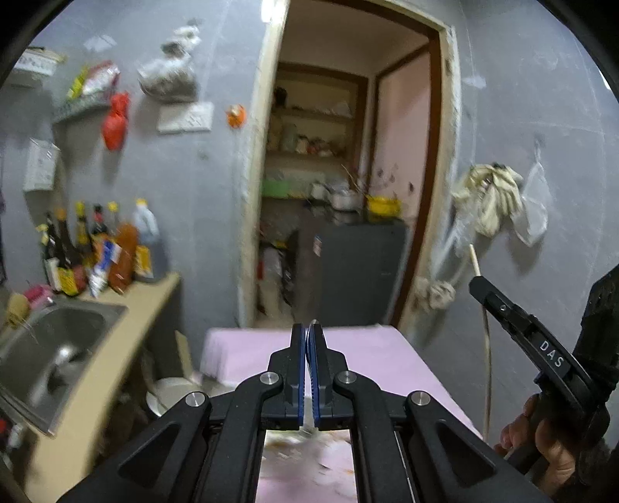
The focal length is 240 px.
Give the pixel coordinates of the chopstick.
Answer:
[475,259]

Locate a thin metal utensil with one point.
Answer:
[310,329]

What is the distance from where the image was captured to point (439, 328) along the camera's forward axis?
950 mm

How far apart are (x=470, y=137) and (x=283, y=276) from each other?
5.075 ft

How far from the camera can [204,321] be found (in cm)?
81.1

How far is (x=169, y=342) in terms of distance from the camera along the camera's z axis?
81.1 centimetres

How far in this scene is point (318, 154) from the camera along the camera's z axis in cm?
185.1

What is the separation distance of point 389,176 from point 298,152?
79.4 centimetres

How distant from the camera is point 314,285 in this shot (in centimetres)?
134.6

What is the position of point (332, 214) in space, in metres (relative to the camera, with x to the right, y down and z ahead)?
(0.154, -0.326, 1.373)

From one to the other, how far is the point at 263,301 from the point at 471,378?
1.494 metres

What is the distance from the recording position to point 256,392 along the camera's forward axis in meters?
0.069

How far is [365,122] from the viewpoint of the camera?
169.4 cm

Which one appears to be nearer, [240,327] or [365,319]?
[240,327]

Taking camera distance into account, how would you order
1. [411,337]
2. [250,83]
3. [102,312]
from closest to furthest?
[102,312] → [250,83] → [411,337]

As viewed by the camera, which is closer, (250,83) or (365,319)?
(250,83)

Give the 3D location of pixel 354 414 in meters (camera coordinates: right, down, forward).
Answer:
(0.015, 0.044, 0.062)

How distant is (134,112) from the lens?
1.577ft

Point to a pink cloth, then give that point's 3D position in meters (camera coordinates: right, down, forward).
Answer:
[368, 360], at (0.131, 0.191, 0.465)

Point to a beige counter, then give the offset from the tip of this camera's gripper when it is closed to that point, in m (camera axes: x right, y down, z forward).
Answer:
(128,329), offset (-0.408, 0.103, 0.292)

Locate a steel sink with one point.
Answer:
[58, 348]

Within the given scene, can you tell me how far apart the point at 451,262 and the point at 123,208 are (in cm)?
123.0

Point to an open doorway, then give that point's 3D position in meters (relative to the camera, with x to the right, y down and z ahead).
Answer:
[348,174], at (0.366, -0.810, 1.900)
